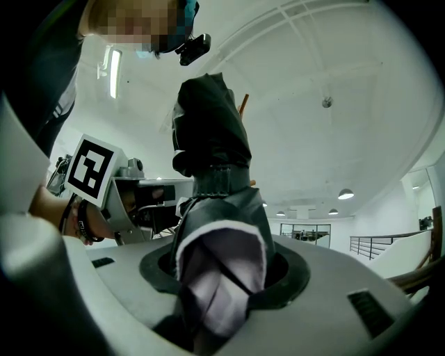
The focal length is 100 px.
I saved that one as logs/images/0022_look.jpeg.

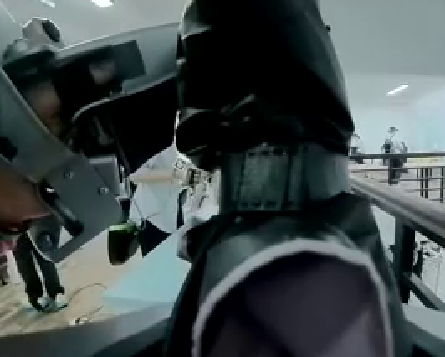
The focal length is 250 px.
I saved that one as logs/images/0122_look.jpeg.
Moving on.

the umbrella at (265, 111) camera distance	10 centimetres
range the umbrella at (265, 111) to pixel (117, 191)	12 centimetres
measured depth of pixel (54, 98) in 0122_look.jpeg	12 centimetres
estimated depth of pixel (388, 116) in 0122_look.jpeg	380 centimetres
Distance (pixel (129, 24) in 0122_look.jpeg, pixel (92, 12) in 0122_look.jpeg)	58 centimetres
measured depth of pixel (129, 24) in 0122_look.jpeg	357 centimetres
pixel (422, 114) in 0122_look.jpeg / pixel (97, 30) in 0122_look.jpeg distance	578 centimetres
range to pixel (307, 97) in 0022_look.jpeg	142 centimetres
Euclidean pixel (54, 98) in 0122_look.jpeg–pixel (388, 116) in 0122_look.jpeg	488 centimetres
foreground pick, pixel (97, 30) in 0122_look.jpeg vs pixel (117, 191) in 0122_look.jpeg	pixel (117, 191) in 0122_look.jpeg
